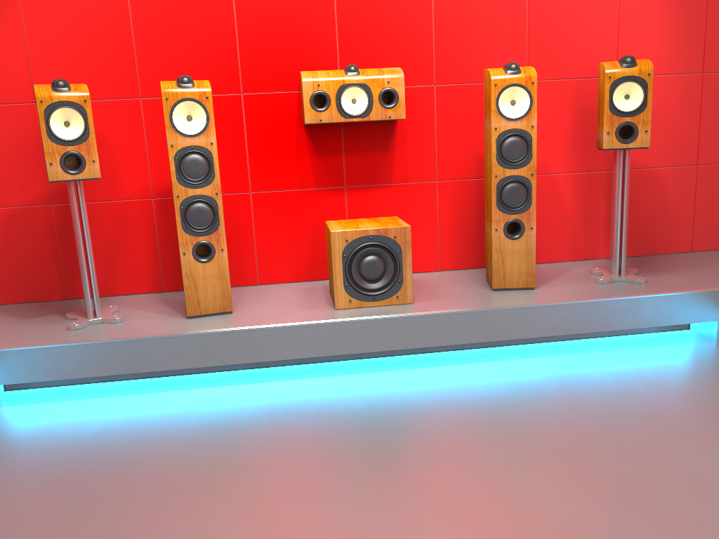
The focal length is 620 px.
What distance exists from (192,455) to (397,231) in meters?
1.27

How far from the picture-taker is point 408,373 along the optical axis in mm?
2685

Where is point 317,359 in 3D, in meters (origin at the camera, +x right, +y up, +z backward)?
(-0.20, -0.42, -2.87)

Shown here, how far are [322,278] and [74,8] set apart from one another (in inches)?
70.8

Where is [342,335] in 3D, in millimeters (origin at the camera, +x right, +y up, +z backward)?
(-70, -283, -2652)

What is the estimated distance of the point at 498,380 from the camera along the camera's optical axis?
2568 mm

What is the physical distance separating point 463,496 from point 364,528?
308 mm

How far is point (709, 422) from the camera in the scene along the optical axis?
2.12 metres

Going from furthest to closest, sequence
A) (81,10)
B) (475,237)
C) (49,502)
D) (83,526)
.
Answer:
(475,237) > (81,10) > (49,502) > (83,526)

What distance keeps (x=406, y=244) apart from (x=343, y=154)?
29.9 inches

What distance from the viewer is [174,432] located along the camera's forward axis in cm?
225

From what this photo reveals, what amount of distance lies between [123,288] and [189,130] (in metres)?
1.08

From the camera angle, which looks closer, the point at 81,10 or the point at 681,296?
the point at 681,296

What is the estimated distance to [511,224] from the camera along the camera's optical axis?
314cm

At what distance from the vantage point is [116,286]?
3279mm

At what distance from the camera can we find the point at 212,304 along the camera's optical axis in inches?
110

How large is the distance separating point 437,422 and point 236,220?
1.62 metres

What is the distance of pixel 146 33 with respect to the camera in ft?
9.99

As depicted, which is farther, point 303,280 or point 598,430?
point 303,280

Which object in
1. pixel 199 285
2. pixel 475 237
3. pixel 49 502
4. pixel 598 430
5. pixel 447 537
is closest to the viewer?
pixel 447 537

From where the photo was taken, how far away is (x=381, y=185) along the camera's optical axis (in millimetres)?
3333

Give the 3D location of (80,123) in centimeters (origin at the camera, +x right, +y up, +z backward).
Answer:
(-117, 61, -261)
